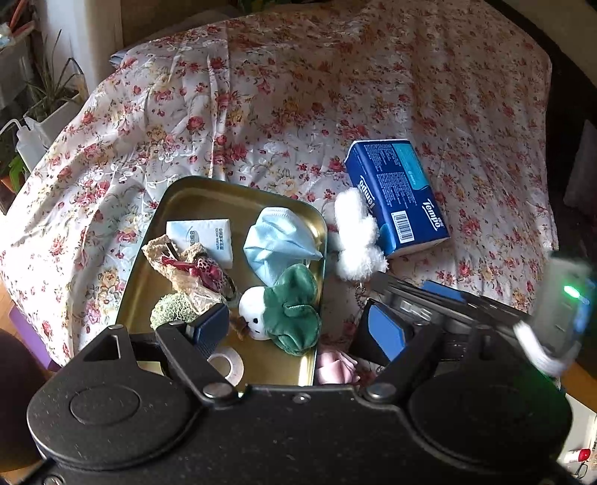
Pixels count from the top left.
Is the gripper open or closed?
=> The gripper is open, with its two blue-padded fingers spread apart.
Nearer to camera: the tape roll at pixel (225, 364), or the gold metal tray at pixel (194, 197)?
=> The tape roll.
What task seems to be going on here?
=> Probably picking up or sorting small items around a tray.
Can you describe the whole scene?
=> A black gripper with blue pads reaches over a surface covered with a floral cloth. A gold-coloured tray holds a light blue face mask, a small white pack, a green and white plush, a roll of tape and some fabric items. Beside the tray are a blue Tempo pack and a fluffy white item, and there are plants at the left edge.
